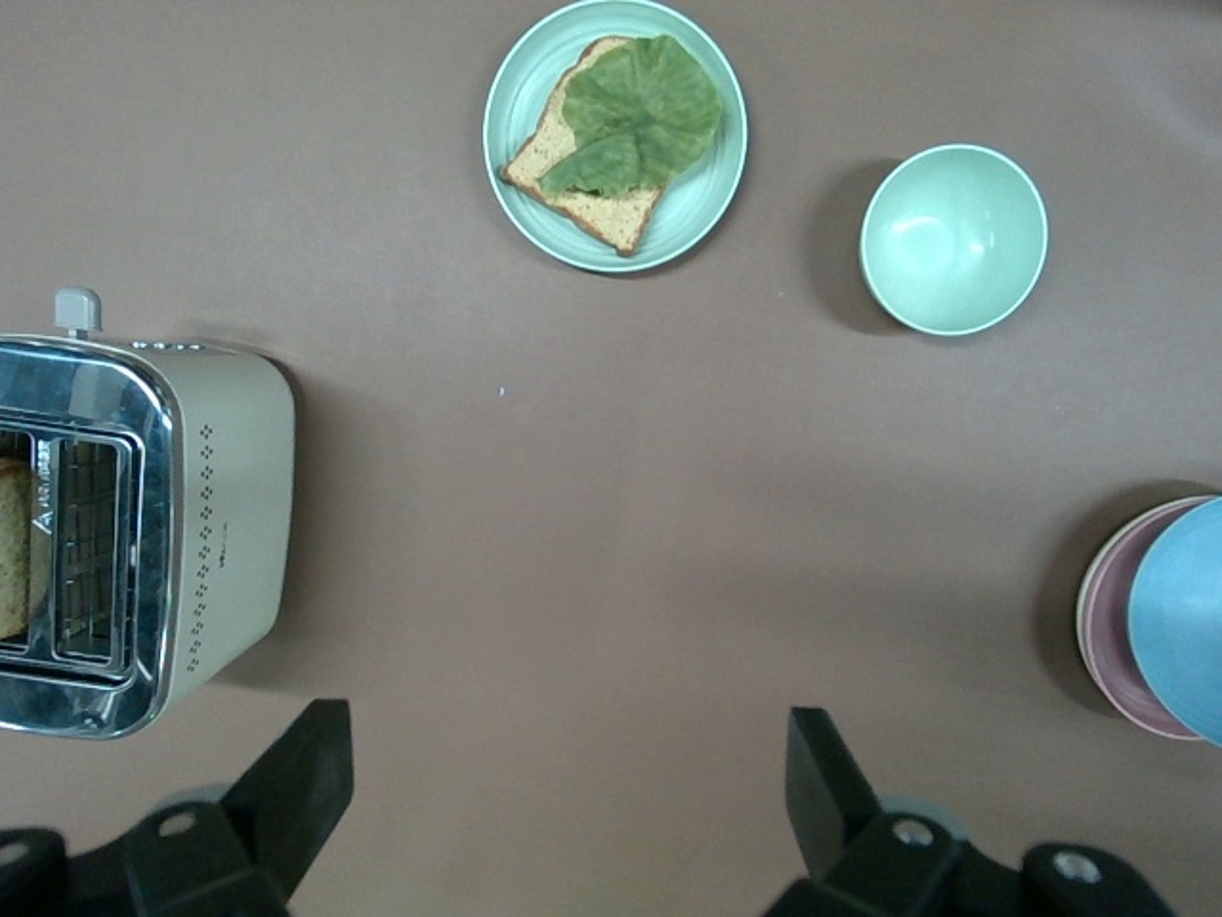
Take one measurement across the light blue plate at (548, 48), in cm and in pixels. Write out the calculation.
Physical size ≈ 20.0 cm
Edge pixels: (484, 136), (745, 136)
Size in the image = 745 - 484 = 261 px
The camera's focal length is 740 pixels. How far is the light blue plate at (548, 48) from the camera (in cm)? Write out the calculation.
Depth = focal length * physical size / size in the image = 740 * 20.0 / 261 = 56.7 cm
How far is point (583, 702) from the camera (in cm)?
64.3
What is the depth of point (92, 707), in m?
0.481
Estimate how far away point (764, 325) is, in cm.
59.7
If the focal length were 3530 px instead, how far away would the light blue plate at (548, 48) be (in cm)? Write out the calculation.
Depth = focal length * physical size / size in the image = 3530 * 20.0 / 261 = 270.5 cm
